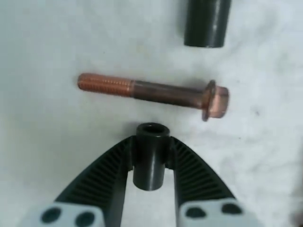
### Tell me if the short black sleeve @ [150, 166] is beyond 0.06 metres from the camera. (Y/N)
Y

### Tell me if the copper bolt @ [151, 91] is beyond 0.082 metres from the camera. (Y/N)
Y

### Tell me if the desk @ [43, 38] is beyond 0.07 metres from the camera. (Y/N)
Y

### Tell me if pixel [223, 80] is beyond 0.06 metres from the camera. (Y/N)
Y

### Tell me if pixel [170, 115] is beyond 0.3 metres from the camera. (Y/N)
N

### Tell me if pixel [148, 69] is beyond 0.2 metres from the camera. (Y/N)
N

